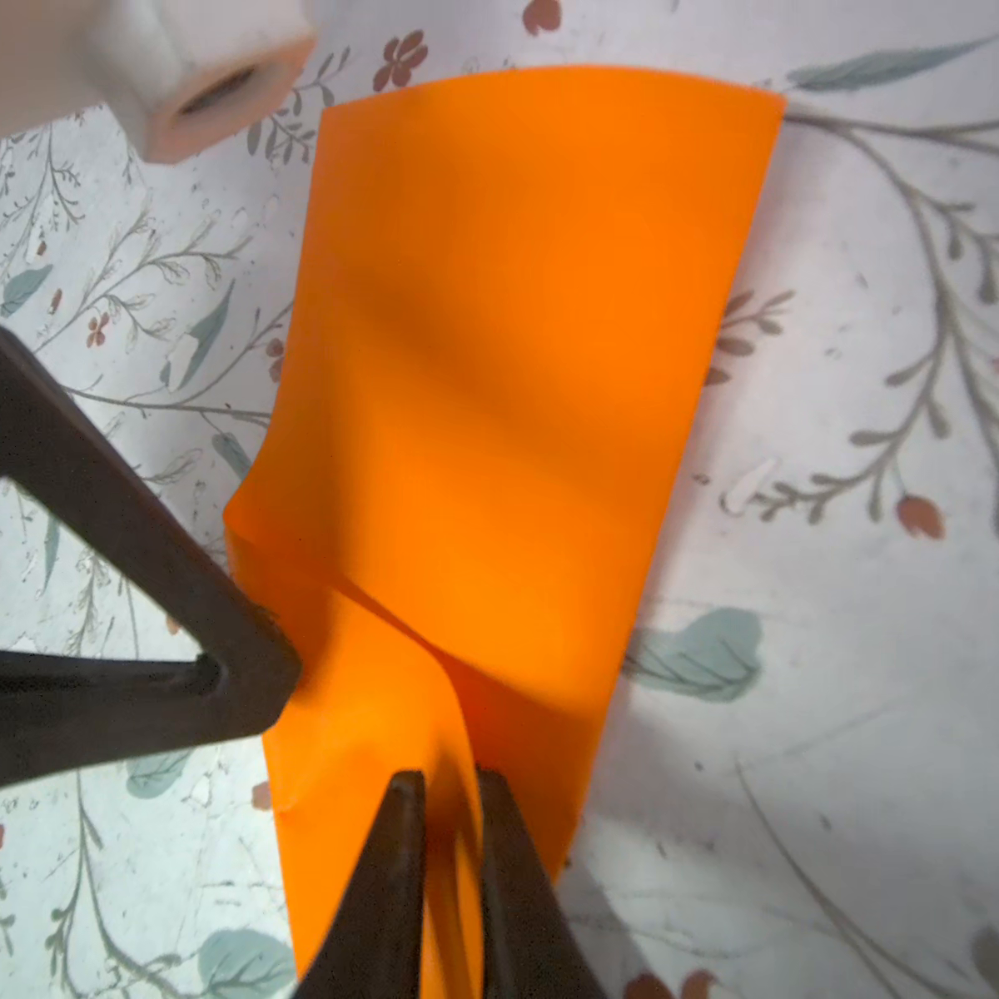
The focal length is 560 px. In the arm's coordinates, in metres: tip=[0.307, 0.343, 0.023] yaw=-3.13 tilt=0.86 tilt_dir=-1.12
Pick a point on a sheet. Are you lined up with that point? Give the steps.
Sheet: at (519, 346)
Spot straight below the gripper: (453, 801)
Offset right in the picture: about 0.016 m
Offset up in the picture: about 0.077 m
Picture right, in the arm's axes = (cos(yaw), sin(yaw)) = (cos(-3.13), sin(-3.13)) = (-1.000, -0.012)
Picture up, in the arm's axes = (-sin(yaw), cos(yaw)) = (0.012, -1.000)
Move = offset right * picture right + offset up * picture up = 0.016 * (-1.000, -0.012) + 0.077 * (0.012, -1.000) = (-0.015, -0.077) m
Target = tip + move = (0.307, 0.343) + (-0.015, -0.077) = (0.292, 0.266) m
Distance to move = sqrt((-0.015)^2 + (-0.077)^2) = 0.078 m
Lined up (within 0.02 m)? 0.078 >= 0.02, so no
